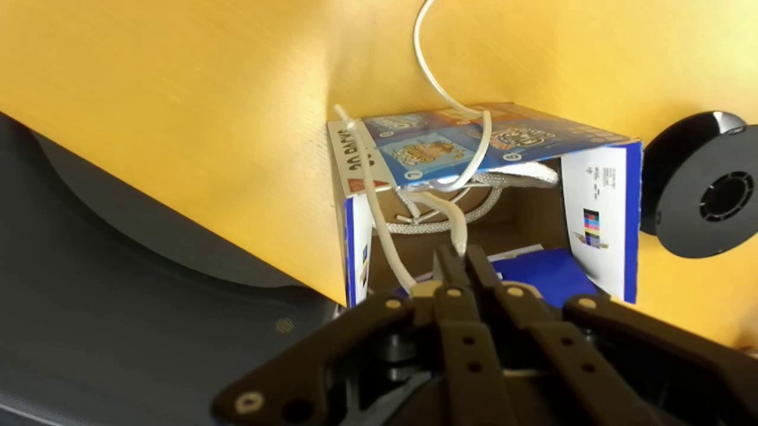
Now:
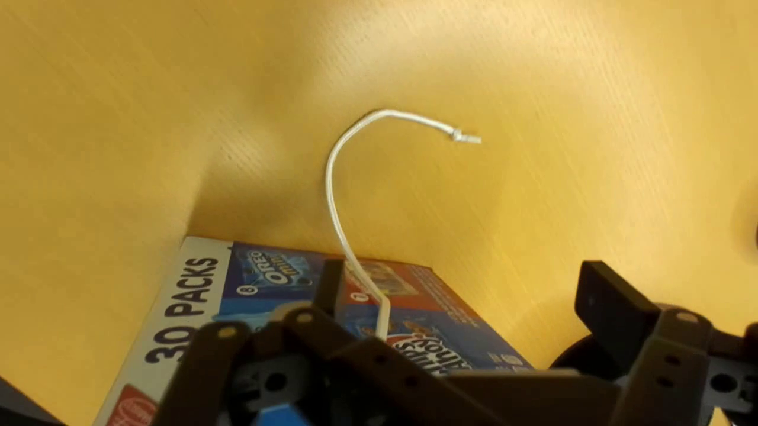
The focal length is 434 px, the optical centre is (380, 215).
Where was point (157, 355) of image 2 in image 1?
[355, 167]
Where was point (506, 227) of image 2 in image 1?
[570, 50]
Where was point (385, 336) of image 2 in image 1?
[490, 133]
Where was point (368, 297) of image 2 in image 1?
[469, 121]
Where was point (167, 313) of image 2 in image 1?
[346, 153]
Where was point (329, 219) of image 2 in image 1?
[424, 82]
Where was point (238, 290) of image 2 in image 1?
[381, 135]
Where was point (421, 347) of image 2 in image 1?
[516, 133]
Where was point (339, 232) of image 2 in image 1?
[434, 89]
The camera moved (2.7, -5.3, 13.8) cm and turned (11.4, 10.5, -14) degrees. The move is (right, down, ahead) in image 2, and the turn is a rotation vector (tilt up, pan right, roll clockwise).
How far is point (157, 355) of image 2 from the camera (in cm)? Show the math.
Match in image 1: (355, 167)
Lens distortion: small
With the camera's turn undone = (355, 167) rotated by (-11.4, -10.5, 14) degrees = (276, 238)
Parallax in x = 276 − 157 = 119 px
Pixels from centre = 276 − 380 = -104 px
Depth = (focal length × move right − pixels from centre × move ahead) / parallax = (434 × 2.7 − (-104) × 13.8) / 119 = (1171.8 − (-1435.2)) / 119 = 2607 / 119 = 21.9 cm
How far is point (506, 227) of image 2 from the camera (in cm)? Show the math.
Match in image 1: (570, 50)
Lens distortion: small
With the camera's turn undone = (570, 50) rotated by (-11.4, -10.5, 14) degrees = (496, 185)
Parallax in y = 185 − 227 = -42 px
Pixels from centre = 185 − 215 = -30 px
Depth = (focal length × move down − pixels from centre × move ahead) / parallax = (434 × (-5.3) − (-30) × 13.8) / (-42) = (-2300.2 − (-414)) / (-42) = -1886.2 / (-42) = 44.9 cm
